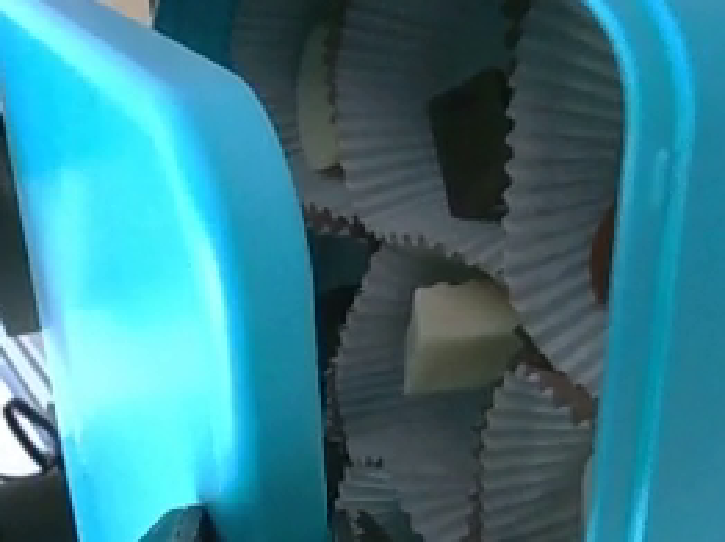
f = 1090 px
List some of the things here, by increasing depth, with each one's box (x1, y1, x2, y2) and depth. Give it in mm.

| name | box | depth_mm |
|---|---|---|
| beige cube | [404, 279, 520, 395] | 238 |
| beige cube | [296, 25, 340, 174] | 286 |

